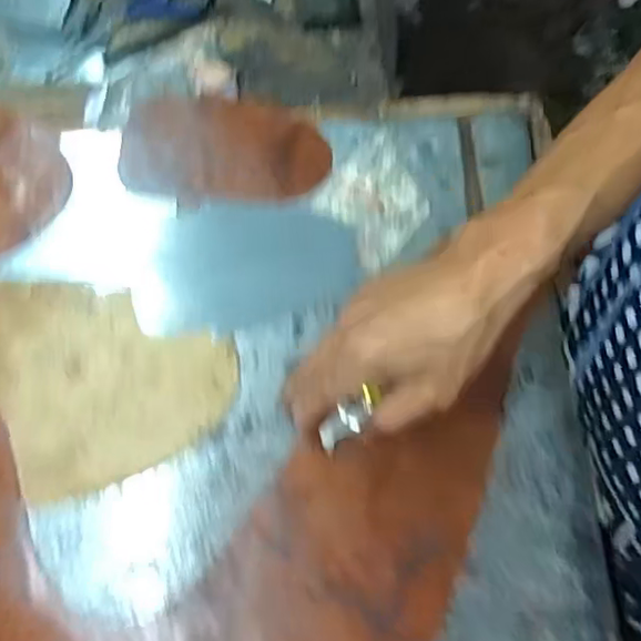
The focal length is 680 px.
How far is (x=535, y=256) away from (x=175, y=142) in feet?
0.968

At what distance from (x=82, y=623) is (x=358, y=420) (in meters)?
0.217

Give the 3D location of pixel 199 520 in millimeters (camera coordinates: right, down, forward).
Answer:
(-81, 129, 446)

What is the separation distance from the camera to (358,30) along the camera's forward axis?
598 mm

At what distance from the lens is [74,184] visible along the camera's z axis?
0.506 metres

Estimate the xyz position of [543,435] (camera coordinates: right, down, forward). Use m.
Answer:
(0.144, 0.074, 0.477)

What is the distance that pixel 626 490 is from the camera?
391 mm

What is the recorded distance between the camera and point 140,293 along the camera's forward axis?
0.485m

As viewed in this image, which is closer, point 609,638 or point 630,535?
point 630,535

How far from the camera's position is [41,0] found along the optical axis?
564mm

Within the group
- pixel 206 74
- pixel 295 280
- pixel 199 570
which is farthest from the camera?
pixel 206 74

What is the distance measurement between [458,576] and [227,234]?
0.279 meters

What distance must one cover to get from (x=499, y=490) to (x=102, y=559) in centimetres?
26.2

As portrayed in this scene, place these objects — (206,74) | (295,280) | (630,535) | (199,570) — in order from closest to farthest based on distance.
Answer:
(630,535) → (199,570) → (295,280) → (206,74)

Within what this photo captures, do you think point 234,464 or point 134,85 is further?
point 134,85

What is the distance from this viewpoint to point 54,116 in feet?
1.729

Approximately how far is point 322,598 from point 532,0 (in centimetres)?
155.6

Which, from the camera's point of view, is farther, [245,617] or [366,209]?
[366,209]

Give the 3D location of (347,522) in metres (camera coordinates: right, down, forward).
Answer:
(0.015, 0.130, 0.457)

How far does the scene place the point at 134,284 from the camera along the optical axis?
1.598 feet

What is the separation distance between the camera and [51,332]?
0.470m

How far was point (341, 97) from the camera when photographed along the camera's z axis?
0.574 metres

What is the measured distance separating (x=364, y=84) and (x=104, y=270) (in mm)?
272
